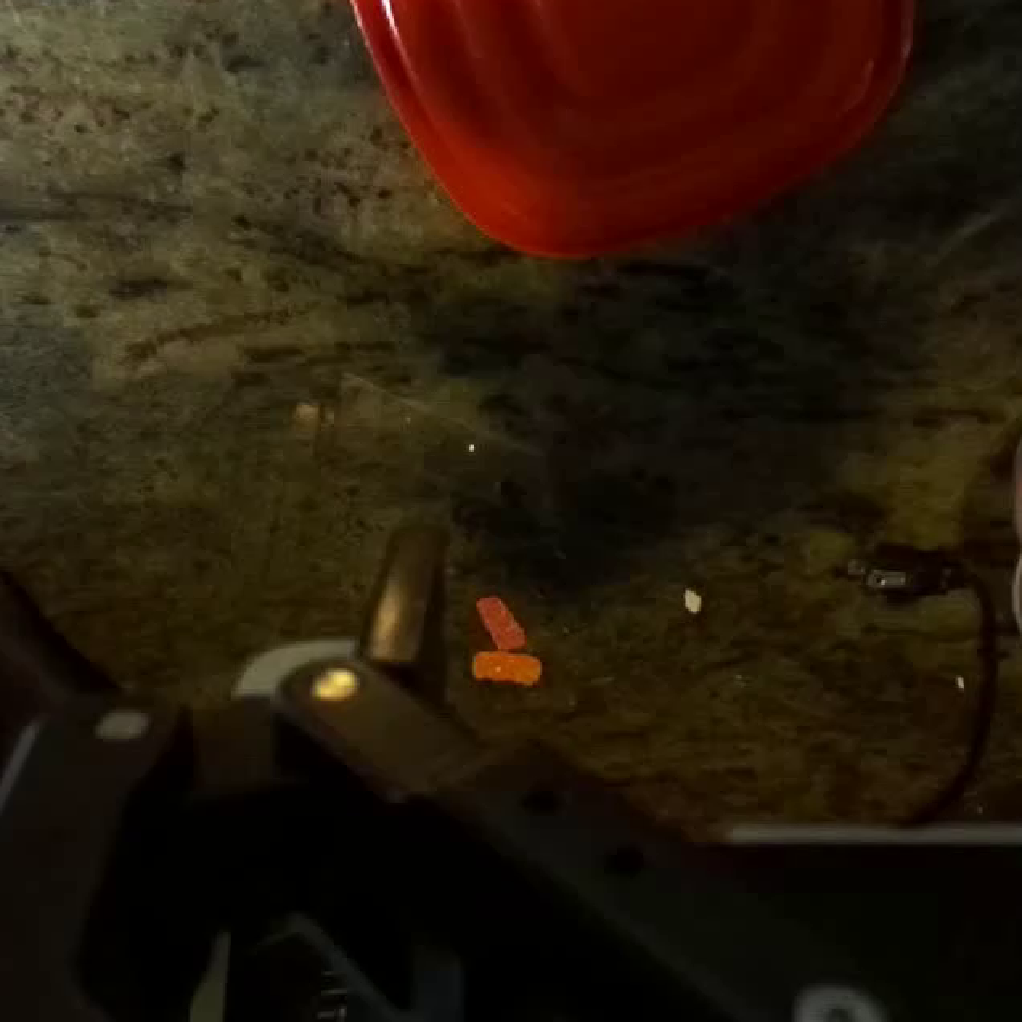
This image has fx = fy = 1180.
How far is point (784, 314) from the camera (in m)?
0.420
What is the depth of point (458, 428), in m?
0.438
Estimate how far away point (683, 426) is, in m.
0.445
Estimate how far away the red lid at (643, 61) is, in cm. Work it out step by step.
Real span ≈ 16.3 cm
Edge pixels: (373, 61), (907, 61)
Apparent span = 907 - 373 = 534 px
Depth = focal length · real span / apparent span = 1180 · 16.3 / 534 = 36.0 cm
